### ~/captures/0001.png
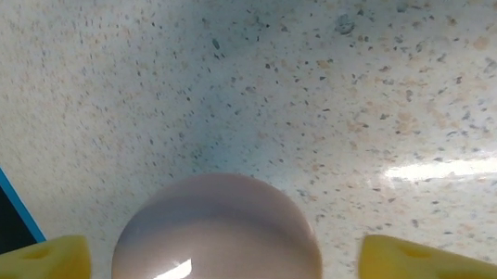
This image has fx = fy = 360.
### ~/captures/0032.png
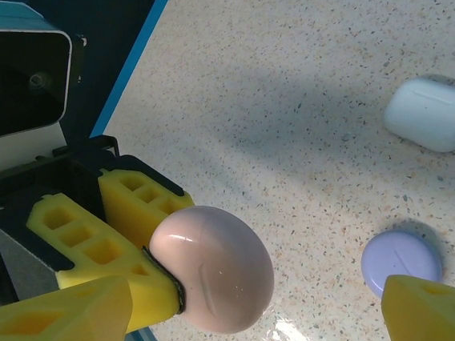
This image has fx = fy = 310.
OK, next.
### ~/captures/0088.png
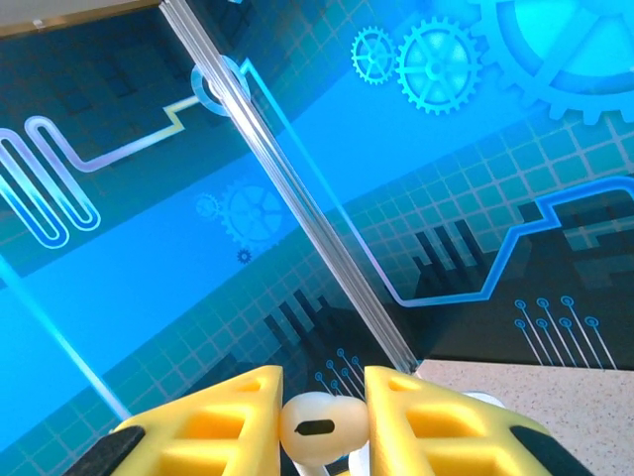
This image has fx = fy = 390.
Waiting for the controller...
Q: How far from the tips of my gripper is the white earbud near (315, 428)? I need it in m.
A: Approx. 0.013 m.
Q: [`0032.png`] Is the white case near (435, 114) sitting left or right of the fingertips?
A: Right.
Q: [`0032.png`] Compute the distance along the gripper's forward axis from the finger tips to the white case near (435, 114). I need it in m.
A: Approx. 0.140 m.
